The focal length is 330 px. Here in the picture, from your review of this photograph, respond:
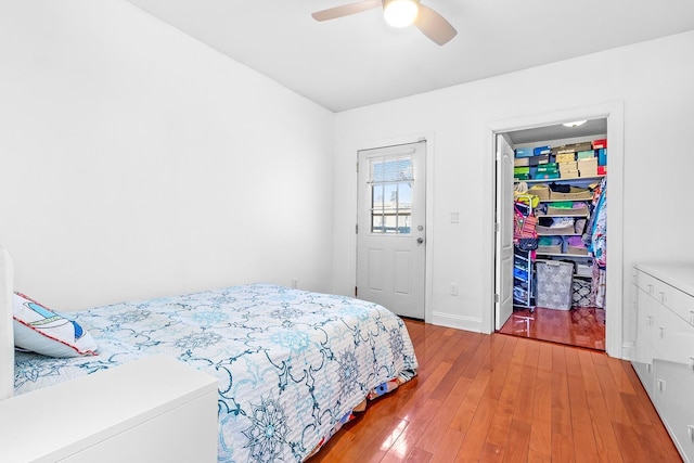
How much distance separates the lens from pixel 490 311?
322 centimetres

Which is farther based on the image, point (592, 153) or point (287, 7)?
point (592, 153)

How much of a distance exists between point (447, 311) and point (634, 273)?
155 cm

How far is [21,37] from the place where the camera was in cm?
182

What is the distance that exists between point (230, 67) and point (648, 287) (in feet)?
11.6

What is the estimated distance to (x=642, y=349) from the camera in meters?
2.20

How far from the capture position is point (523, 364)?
2502 mm

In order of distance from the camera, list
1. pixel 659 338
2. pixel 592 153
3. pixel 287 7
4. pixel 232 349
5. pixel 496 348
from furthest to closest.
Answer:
pixel 592 153, pixel 496 348, pixel 287 7, pixel 659 338, pixel 232 349

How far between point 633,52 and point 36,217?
14.0 ft

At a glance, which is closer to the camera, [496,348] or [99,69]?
[99,69]

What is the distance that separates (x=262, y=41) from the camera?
2.69 meters

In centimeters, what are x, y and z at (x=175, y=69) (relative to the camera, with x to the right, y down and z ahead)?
(-130, -122, 253)

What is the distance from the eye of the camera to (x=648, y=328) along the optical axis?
6.74 feet

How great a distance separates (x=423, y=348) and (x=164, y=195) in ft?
7.82

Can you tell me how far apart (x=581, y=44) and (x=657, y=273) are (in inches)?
72.8

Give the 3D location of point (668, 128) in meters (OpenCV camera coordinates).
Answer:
(2.40, -0.77, 2.50)

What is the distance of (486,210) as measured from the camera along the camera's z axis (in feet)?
10.6

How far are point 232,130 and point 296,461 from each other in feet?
8.43

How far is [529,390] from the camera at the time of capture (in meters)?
2.10

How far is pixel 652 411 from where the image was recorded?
185 cm

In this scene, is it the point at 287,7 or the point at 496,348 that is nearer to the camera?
the point at 287,7

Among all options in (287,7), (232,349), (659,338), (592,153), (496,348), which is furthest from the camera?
(592,153)

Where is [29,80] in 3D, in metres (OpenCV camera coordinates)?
(-1.76, -0.84, 1.86)
